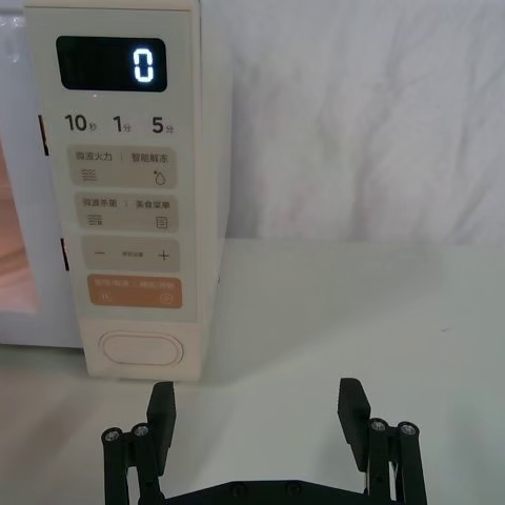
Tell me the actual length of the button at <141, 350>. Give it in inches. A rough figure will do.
approx. 2 in

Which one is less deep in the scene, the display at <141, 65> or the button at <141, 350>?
the display

